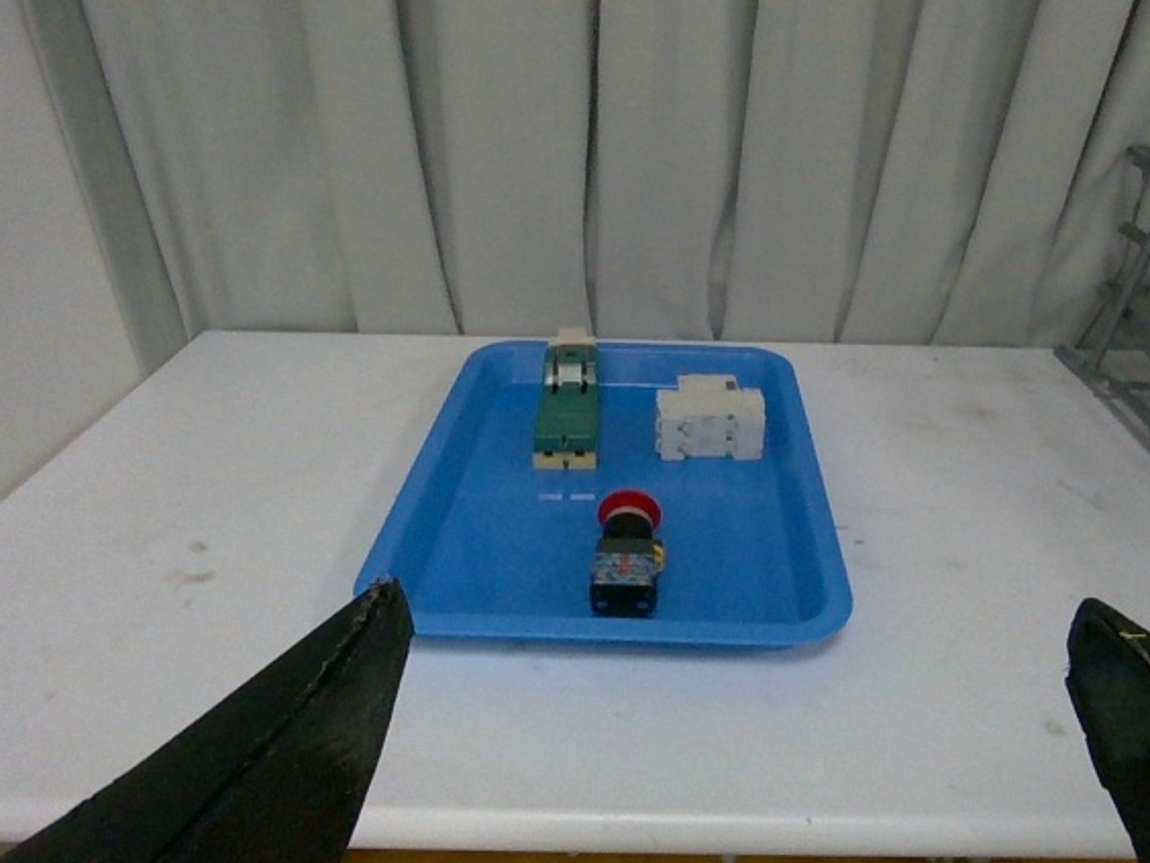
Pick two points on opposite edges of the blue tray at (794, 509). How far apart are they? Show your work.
Actual span ≈ 26.2 cm
Edge pixels: (405, 488), (827, 500)
Apparent span = √((827 − 405)² + (500 − 488)²) = 422 px
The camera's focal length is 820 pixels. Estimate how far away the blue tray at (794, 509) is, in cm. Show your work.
Depth = focal length × actual span / apparent span = 820 × 26.2 / 422 = 50.9 cm
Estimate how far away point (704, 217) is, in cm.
65.5
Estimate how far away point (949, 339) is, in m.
0.736
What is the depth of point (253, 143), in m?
0.635
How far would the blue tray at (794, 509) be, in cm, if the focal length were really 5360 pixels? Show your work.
Depth = focal length × actual span / apparent span = 5360 × 26.2 / 422 = 332.8 cm
